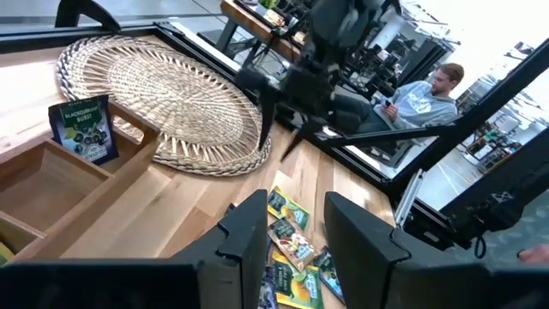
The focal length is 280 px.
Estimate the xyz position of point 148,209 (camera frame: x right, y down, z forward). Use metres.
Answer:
(-0.146, 0.060, 0.318)

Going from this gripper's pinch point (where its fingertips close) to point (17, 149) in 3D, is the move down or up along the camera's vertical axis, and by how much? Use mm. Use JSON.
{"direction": "up", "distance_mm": 26}

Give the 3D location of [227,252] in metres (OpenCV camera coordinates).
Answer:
(-0.011, 0.021, 0.060)

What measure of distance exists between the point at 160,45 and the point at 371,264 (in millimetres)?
701

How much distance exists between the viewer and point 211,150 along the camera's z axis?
455 mm

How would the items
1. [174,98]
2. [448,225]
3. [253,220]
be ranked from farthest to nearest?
[448,225] → [174,98] → [253,220]

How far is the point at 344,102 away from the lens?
14.80 inches

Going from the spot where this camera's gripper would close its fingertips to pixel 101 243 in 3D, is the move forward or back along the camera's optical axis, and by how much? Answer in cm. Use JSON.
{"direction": "forward", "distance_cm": 15.4}

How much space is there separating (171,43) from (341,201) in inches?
27.56

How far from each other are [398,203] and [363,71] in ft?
4.254

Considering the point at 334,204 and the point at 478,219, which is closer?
the point at 334,204

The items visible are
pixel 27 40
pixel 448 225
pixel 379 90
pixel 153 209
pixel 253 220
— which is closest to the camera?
pixel 253 220

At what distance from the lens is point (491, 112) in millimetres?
596

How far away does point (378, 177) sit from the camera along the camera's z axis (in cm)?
75.2

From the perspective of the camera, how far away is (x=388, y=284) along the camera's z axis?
61 mm

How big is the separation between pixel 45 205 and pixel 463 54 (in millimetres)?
5253

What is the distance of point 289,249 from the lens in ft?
1.275

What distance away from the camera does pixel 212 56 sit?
2.402ft

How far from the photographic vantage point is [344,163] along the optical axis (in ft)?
2.383

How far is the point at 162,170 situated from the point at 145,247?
118 mm

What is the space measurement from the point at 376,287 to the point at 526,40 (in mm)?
5506

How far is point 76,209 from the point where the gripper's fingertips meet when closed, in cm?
21.1

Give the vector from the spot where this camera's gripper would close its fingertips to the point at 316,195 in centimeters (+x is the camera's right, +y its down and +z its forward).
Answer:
(6.9, 5.5, 43.5)

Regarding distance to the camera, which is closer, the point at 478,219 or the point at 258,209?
the point at 258,209

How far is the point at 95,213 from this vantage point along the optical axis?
0.874 feet

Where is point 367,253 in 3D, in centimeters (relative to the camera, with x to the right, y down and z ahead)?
(2.3, 2.4, 7.0)

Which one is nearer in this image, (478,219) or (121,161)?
(121,161)
